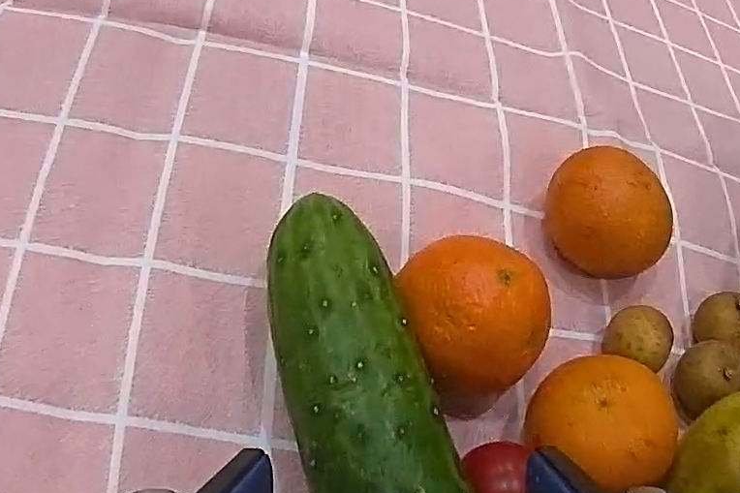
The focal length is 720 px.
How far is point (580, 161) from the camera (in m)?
0.238
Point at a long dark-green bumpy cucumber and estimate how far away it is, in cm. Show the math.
Position in the image: (386, 440)
Endpoints: (305, 469), (443, 416)
Size in pixels = sqrt((443 - 305)^2 + (469 - 416)^2) = 148 px
Physical size: about 3.6 cm
Depth = focal length * physical size / size in pixels = 720 * 3.6 / 148 = 17.5 cm
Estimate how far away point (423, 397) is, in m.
0.173
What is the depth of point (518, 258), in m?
0.202
